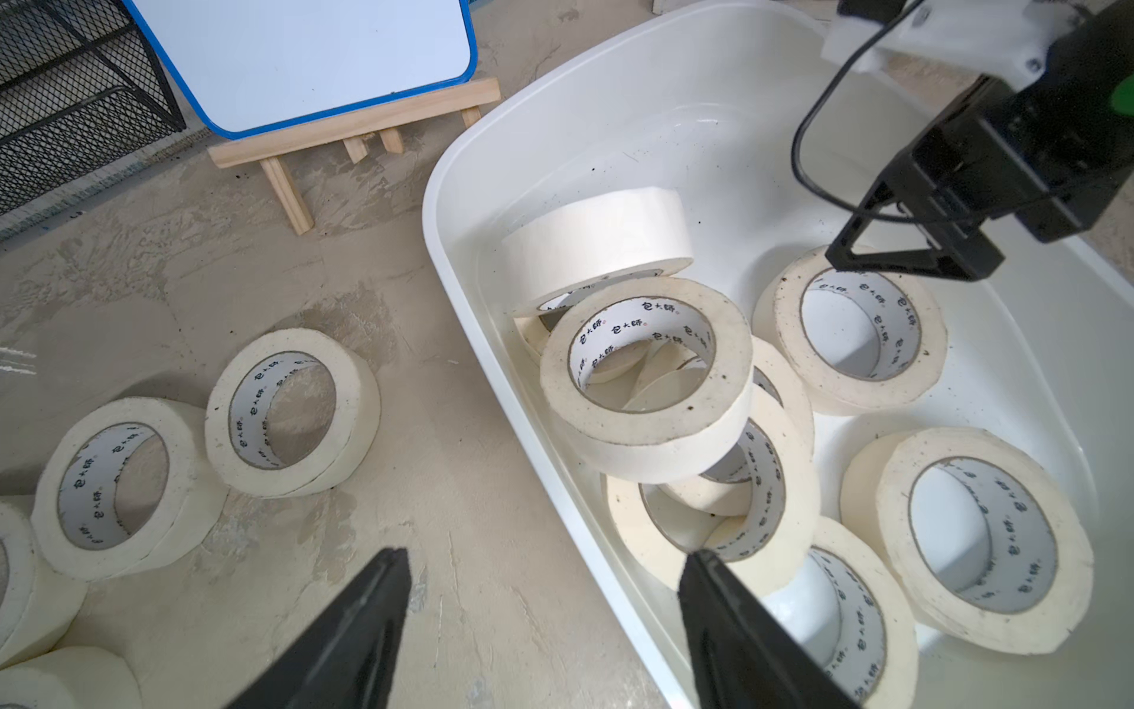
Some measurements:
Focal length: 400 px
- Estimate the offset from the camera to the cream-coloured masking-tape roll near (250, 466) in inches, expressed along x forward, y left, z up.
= (10.8, 8.1, -3.1)
